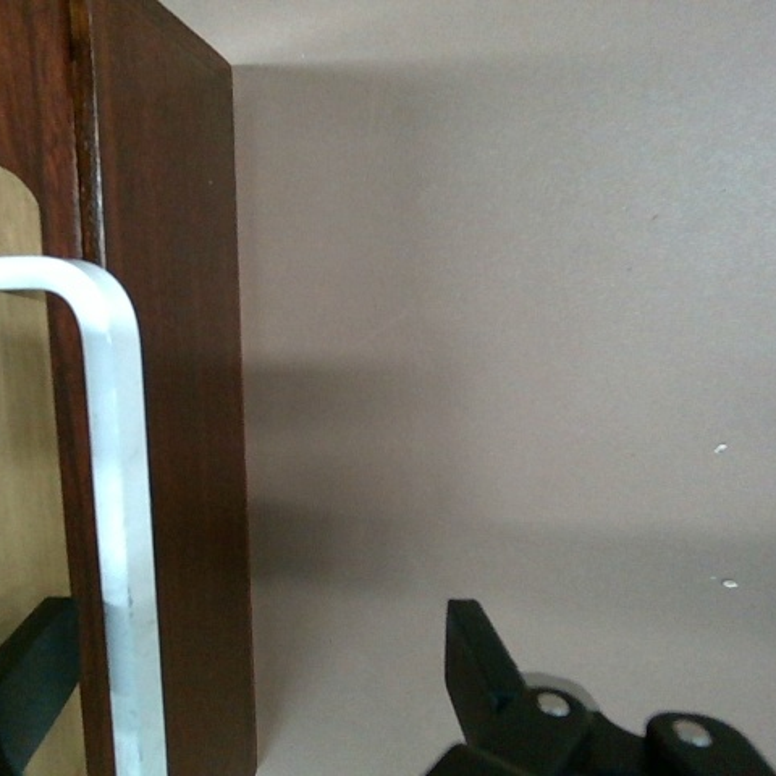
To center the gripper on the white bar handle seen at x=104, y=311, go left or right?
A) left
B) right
A) left
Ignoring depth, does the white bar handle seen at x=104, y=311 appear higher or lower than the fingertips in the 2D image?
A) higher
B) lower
A) higher
